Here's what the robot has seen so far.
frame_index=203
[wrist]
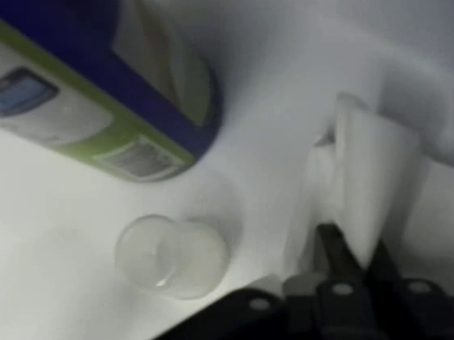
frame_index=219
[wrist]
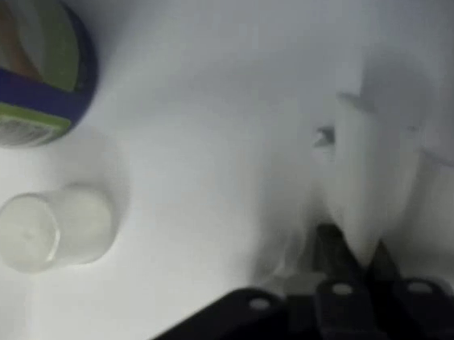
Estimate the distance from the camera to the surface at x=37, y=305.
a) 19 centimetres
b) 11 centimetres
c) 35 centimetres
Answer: a) 19 centimetres
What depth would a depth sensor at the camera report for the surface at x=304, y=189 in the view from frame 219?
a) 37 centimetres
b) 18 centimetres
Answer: b) 18 centimetres
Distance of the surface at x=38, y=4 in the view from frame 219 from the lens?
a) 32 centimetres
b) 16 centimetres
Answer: b) 16 centimetres
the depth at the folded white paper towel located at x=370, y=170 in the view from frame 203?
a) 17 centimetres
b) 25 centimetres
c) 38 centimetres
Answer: a) 17 centimetres
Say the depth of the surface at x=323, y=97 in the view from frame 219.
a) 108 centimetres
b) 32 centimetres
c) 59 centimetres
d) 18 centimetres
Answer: d) 18 centimetres
